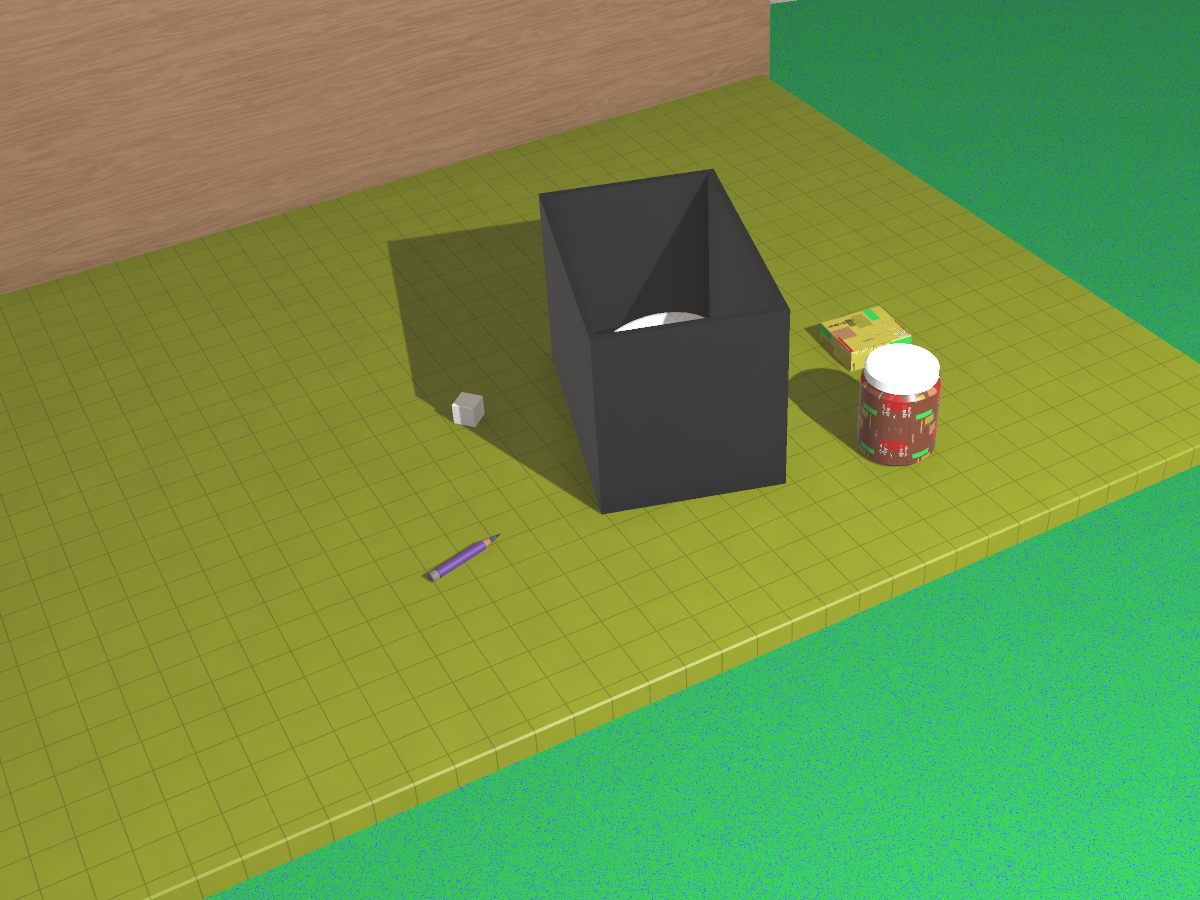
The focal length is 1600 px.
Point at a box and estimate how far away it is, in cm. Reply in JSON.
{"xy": [861, 335], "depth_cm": 186.0}
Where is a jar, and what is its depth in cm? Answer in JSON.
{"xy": [898, 404], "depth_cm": 165.3}
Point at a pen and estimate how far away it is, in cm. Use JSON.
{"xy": [460, 559], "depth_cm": 161.6}
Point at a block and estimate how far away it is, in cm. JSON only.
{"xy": [468, 409], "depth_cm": 179.0}
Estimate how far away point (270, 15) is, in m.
2.054
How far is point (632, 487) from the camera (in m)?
1.659
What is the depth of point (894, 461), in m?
1.700
